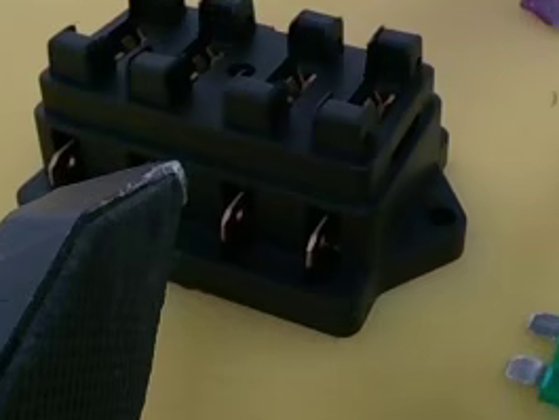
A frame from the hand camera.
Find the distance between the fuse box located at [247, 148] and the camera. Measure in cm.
13.8 cm
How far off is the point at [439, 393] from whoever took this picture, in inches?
5.1 in
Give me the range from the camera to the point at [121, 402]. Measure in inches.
3.4 in
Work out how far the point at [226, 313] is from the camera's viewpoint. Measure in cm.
14.6 cm
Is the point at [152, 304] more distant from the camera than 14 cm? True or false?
false
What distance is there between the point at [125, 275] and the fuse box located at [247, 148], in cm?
5.5 cm
